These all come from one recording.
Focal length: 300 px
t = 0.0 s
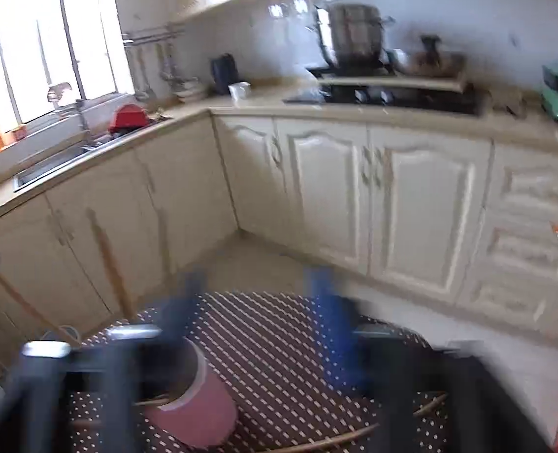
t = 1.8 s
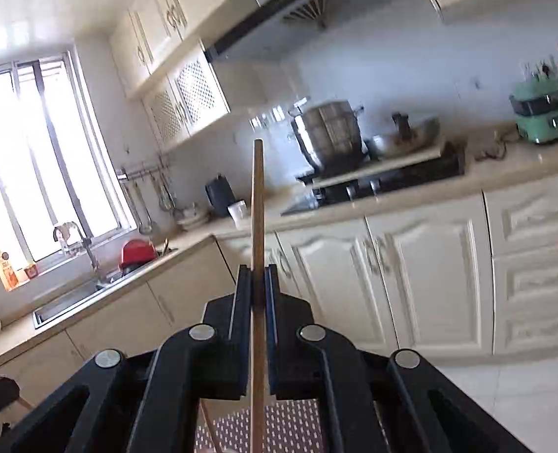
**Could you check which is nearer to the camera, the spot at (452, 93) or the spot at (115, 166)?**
The spot at (452, 93) is closer to the camera.

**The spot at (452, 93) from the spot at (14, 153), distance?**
Roughly 2386 millimeters in a straight line.

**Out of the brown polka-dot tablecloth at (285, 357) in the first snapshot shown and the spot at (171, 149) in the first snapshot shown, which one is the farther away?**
The spot at (171, 149) in the first snapshot shown.

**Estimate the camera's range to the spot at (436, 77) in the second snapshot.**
Maybe 1113 millimeters.

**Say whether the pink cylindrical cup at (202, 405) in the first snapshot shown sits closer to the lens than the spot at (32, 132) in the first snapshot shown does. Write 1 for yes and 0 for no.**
1

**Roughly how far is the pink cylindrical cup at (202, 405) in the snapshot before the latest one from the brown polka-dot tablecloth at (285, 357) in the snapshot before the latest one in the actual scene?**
Straight line: 142 millimeters.

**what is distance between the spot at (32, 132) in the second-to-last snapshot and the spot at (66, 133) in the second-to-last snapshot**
My estimate is 223 millimeters.

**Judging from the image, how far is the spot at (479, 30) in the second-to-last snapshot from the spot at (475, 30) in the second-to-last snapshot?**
approx 20 millimeters

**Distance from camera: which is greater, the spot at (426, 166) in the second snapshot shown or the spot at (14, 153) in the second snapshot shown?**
Probably the spot at (14, 153) in the second snapshot shown.

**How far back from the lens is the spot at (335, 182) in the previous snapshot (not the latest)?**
1137 millimeters, roughly.

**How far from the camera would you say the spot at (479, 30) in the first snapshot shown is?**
The spot at (479, 30) in the first snapshot shown sits about 866 millimeters away.

